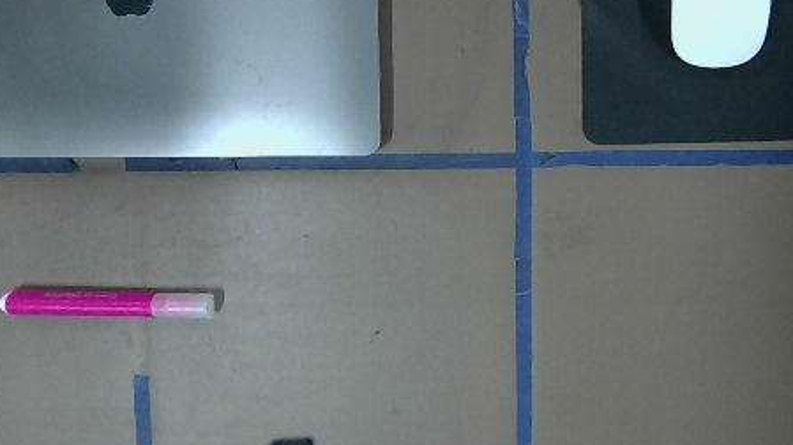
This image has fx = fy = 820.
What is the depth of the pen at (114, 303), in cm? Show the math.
Real size ≈ 13.4 cm
Edges: (0, 301), (214, 305)
Size in pixels = √((214 − 0)² + (305 − 301)²) = 214 px
Distance from the camera = focal length × real size / size in pixels = 820 × 13.4 / 214 = 51.3 cm
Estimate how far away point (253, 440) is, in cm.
53.4
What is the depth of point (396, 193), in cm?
51.7
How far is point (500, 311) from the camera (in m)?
0.52
